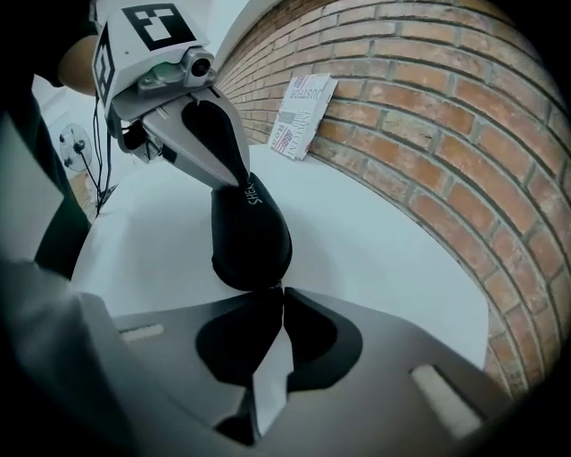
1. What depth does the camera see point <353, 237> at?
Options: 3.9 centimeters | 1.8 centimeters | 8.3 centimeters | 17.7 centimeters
17.7 centimeters
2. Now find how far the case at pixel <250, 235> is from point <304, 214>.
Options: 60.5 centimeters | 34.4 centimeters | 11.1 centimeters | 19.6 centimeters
11.1 centimeters
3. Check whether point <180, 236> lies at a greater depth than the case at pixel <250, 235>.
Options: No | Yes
Yes
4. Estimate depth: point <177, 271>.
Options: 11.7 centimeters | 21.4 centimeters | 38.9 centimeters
11.7 centimeters
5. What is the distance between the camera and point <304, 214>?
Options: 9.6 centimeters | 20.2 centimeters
20.2 centimeters
